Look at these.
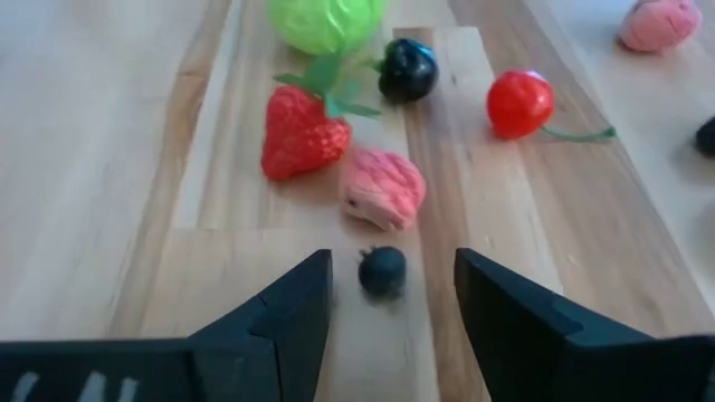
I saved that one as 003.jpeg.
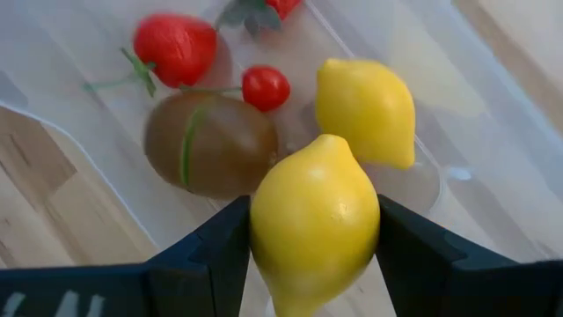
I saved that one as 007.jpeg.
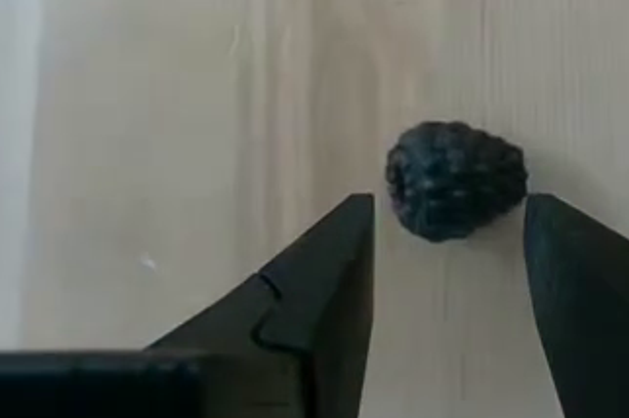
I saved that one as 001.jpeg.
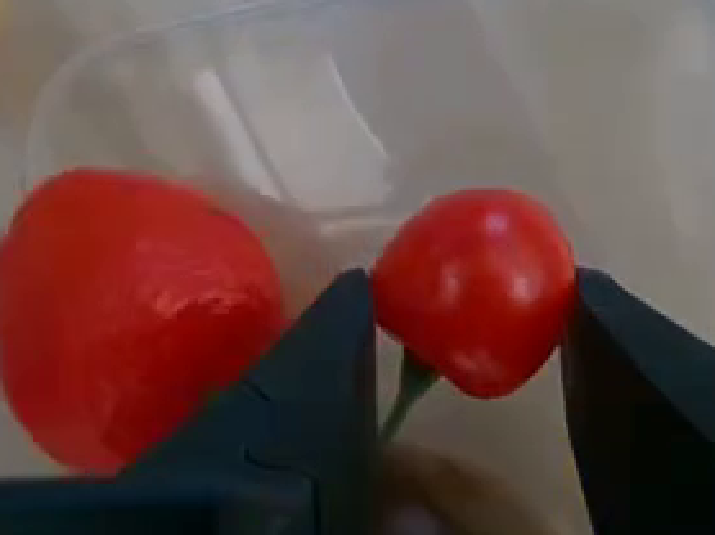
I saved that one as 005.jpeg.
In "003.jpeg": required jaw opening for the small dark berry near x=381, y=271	0.015 meters
